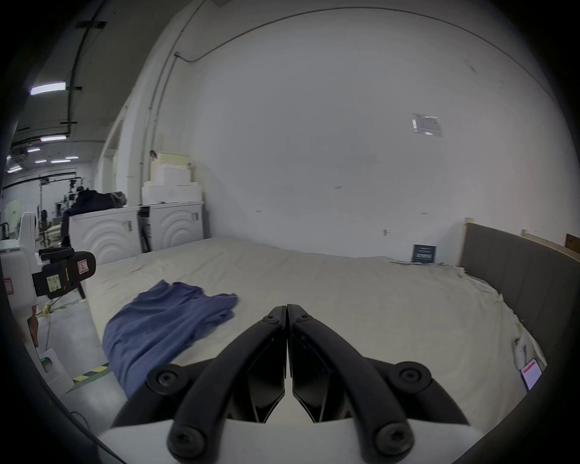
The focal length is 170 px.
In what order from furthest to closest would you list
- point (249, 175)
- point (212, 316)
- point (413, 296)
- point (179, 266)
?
point (249, 175) > point (179, 266) > point (413, 296) > point (212, 316)

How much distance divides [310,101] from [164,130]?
189.9 cm

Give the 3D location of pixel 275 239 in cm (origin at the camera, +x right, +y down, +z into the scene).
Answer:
(-11.5, 5.5, 136.9)

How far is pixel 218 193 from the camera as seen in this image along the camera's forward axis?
1556 mm

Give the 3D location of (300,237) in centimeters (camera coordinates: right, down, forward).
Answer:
(7.5, 3.8, 128.4)

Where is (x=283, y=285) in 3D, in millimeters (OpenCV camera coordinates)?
(-28, 218, 681)

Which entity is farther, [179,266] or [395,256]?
[395,256]

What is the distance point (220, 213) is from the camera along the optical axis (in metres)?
1.577

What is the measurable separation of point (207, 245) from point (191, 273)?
1.729 feet

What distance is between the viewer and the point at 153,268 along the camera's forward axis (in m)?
0.719

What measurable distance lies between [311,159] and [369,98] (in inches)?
25.86

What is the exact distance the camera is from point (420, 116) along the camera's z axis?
781 millimetres

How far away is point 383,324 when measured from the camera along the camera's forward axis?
1.386 feet

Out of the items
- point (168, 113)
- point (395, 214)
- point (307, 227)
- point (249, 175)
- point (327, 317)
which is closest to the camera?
point (327, 317)

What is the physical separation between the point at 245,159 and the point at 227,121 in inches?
19.92

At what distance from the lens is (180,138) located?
1.695m

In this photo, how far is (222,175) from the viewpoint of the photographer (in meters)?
1.501

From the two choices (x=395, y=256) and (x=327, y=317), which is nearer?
(x=327, y=317)

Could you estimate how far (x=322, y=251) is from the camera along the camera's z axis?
4.036 feet

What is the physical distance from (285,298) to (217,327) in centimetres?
26.1

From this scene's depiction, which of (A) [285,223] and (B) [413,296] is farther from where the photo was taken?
(A) [285,223]

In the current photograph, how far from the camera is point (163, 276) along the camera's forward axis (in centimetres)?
65.7

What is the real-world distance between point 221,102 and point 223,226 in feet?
4.383
